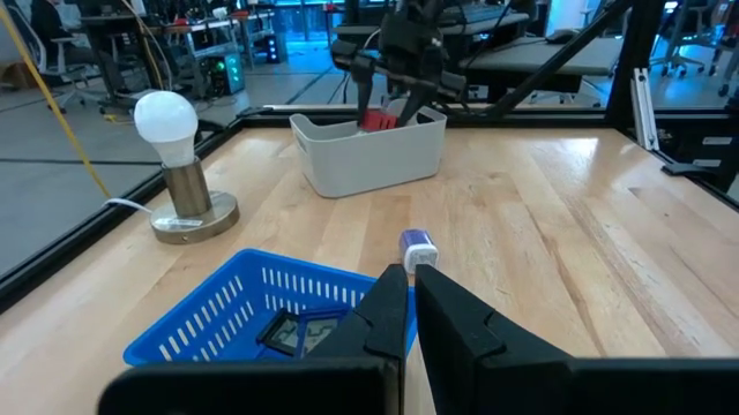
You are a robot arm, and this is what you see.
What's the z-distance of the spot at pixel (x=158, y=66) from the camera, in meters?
3.779

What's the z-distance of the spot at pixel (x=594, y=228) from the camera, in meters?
0.440

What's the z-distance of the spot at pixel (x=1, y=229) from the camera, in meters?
2.173

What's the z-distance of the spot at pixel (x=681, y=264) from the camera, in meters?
0.377

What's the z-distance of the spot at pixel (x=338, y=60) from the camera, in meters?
0.501

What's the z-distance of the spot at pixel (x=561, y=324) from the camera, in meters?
0.317

